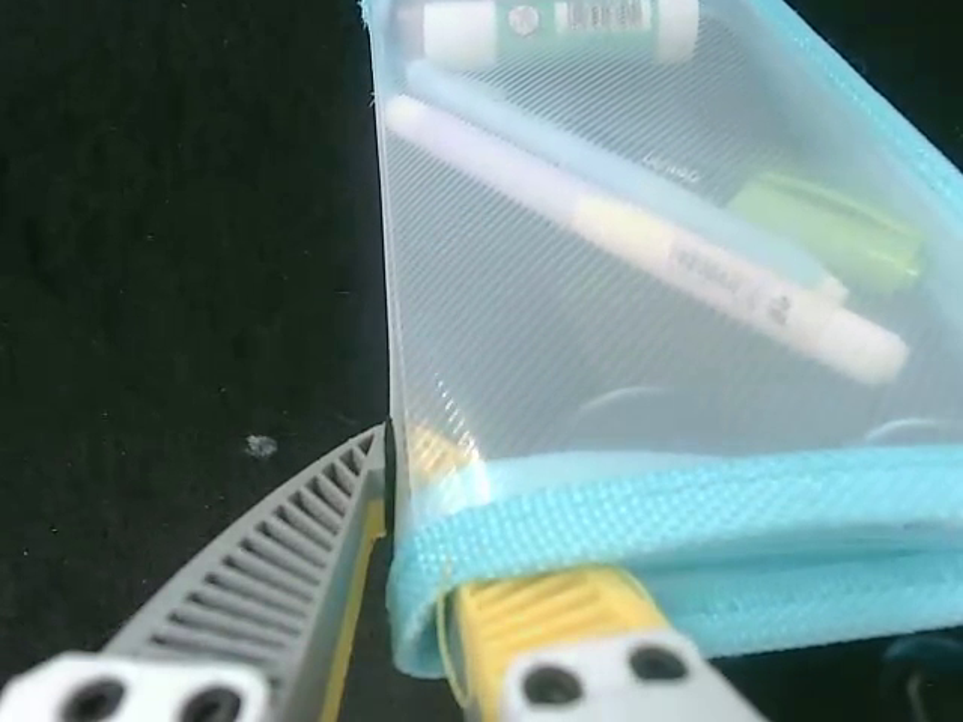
(1) If a line-scan sensor read this frame column by column starting from the left edge, which would it capture first, the long white pen seen at (700,269) or the pale blue pen seen at (459,97)?
Solution: the pale blue pen
(2) If this picture were rotated 90 degrees clockwise, which of the pale blue pen seen at (459,97) or the green marker seen at (874,254) would be further left?
Solution: the green marker
(3) From the camera's view, would pushing the long white pen seen at (700,269) on its left side make it slide toward the pale blue pen seen at (459,97)?
Solution: no
